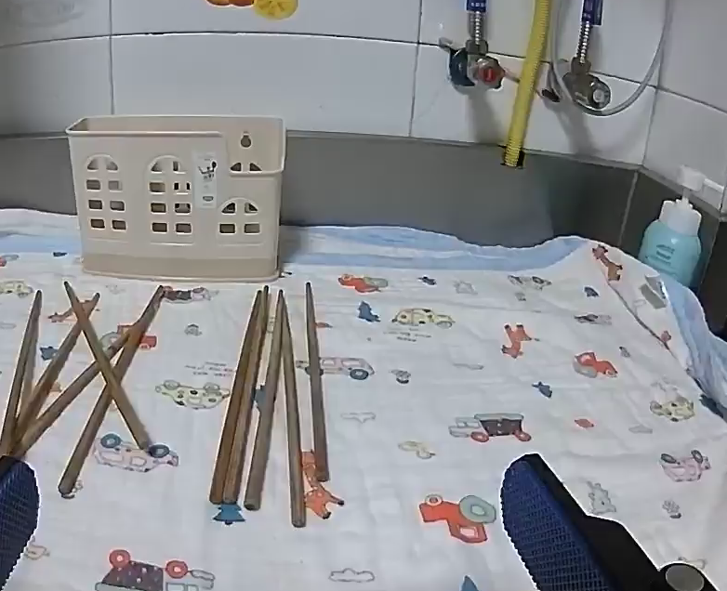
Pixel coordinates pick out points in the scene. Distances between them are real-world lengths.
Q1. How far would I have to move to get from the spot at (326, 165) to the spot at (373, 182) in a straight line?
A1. Around 55 mm, point to point.

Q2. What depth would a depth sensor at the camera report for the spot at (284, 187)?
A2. Around 612 mm.

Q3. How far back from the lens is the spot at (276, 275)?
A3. 541 mm, roughly.

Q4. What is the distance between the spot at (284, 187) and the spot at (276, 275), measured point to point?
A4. Looks like 122 mm.

